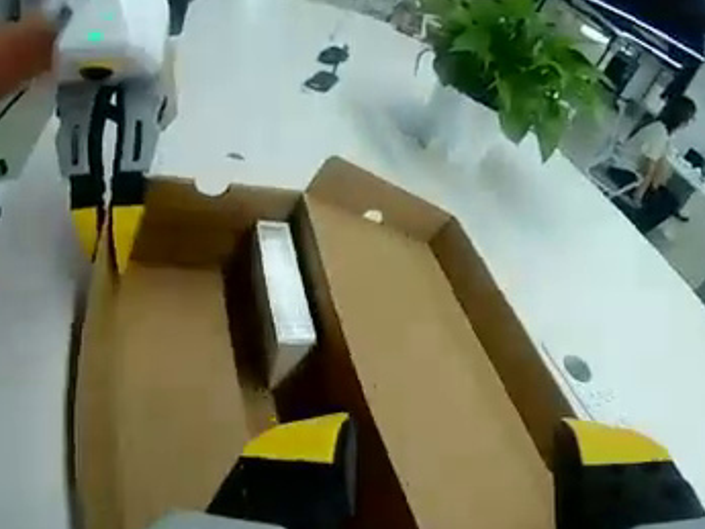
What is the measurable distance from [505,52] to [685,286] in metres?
0.688

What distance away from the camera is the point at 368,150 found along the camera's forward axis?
67.1 centimetres

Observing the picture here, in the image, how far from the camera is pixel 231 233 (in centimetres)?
35.6

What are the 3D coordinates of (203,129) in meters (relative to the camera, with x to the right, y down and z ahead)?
(-0.210, -0.177, 0.544)

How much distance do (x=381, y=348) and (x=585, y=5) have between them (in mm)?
5440

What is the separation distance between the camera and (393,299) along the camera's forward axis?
1.058 feet

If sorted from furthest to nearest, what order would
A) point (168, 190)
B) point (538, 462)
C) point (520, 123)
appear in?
point (520, 123) > point (168, 190) > point (538, 462)

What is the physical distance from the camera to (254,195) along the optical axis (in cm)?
33.8

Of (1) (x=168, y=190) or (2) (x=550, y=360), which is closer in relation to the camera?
(1) (x=168, y=190)

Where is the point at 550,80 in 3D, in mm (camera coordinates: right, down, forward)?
(300, -287, 573)

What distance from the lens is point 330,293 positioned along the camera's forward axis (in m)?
0.282

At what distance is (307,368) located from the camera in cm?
29.5

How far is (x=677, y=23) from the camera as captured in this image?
10.752ft

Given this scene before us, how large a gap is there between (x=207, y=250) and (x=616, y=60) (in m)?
5.398

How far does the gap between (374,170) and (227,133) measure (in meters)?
0.223

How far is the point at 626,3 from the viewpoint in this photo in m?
3.549

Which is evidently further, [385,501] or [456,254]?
[456,254]

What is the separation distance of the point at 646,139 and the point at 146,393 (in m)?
3.230

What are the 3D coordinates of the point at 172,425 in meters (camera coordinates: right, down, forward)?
(-0.127, 0.110, 0.263)

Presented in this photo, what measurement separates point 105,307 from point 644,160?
124.20 inches

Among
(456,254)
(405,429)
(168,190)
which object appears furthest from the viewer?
(456,254)

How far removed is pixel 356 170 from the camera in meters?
0.359

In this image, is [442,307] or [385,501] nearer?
[385,501]
